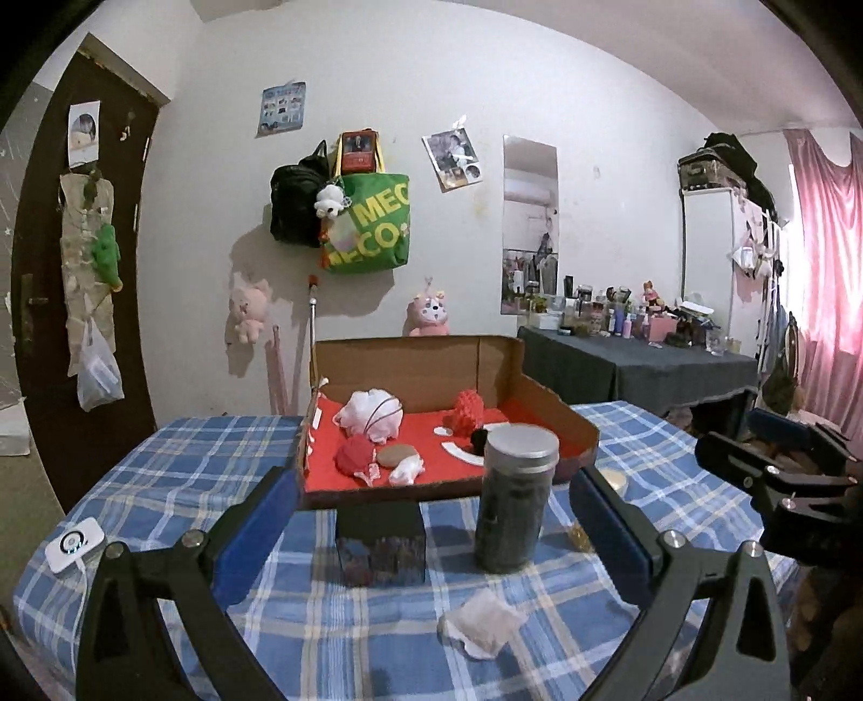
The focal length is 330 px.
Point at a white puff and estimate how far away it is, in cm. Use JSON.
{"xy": [369, 414], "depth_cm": 46.3}
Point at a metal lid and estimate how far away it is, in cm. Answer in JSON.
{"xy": [521, 442], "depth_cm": 23.8}
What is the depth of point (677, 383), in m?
0.942
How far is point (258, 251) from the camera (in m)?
1.181
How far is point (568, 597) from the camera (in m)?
0.216
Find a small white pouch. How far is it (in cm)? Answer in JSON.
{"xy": [483, 623], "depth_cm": 19.2}
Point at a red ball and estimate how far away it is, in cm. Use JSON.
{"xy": [353, 455], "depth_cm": 39.2}
